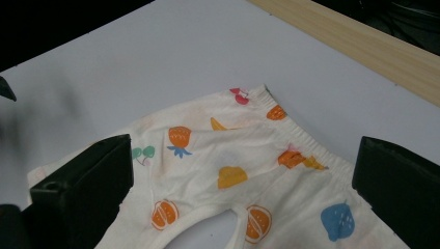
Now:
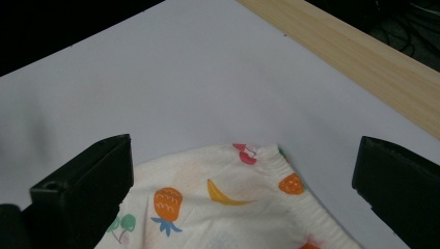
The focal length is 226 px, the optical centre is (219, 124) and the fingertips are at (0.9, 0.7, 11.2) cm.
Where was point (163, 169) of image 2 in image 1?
[174, 114]
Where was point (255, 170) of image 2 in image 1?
[248, 108]
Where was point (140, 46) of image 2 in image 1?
[149, 29]
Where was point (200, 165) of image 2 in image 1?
[204, 108]
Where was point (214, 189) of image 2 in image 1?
[216, 123]
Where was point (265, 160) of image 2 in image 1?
[255, 98]
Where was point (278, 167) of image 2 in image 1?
[266, 102]
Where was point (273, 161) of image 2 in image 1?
[261, 97]
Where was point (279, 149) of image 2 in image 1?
[266, 87]
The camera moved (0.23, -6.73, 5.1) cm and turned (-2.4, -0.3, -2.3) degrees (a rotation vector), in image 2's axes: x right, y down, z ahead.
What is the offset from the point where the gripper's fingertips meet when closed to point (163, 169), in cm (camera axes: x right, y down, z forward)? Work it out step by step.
Match in image 1: (174, 114)
Lens distortion: small
Without the rotation = (174, 114) rotated by (2.4, 0.3, 2.3) degrees = (176, 103)
Parallax in y = 103 - 169 = -66 px
Pixels from centre = 103 - 124 = -21 px
Depth = (focal length * move down - pixels from centre * move ahead) / parallax = (226 * (-6.73) - (-21) * 5.1) / (-66) = (-1520.98 - (-107.1)) / (-66) = -1413.88 / (-66) = 21.4 cm
Right of the camera = (x - centre x) * depth / focal length = (163 - 219) * 21.4 / 226 = -5.3 cm
Down from the camera = (y - centre y) * depth / focal length = (169 - 124) * 21.4 / 226 = 4.3 cm
Offset = (right, down, depth) - fingertips = (-5.3, 4.3, 21.4) - (0.9, 0.7, 11.2) = (-6.2, 3.6, 10.2) cm
Between the fingers? no
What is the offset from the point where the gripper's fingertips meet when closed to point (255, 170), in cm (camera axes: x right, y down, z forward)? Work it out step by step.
Match in image 1: (248, 108)
Lens distortion: small
Without the rotation = (248, 108) rotated by (2.4, 0.3, 2.3) degrees = (250, 100)
Parallax in y = 100 - 170 = -70 px
Pixels from centre = 100 - 124 = -24 px
Depth = (focal length * move down - pixels from centre * move ahead) / parallax = (226 * (-6.73) - (-24) * 5.1) / (-70) = (-1520.98 - (-122.4)) / (-70) = -1398.58 / (-70) = 20.0 cm
Right of the camera = (x - centre x) * depth / focal length = (255 - 219) * 20.0 / 226 = 3.2 cm
Down from the camera = (y - centre y) * depth / focal length = (170 - 124) * 20.0 / 226 = 4.1 cm
Offset = (right, down, depth) - fingertips = (3.2, 4.1, 20.0) - (0.9, 0.7, 11.2) = (2.3, 3.4, 8.8) cm
Between the fingers? no
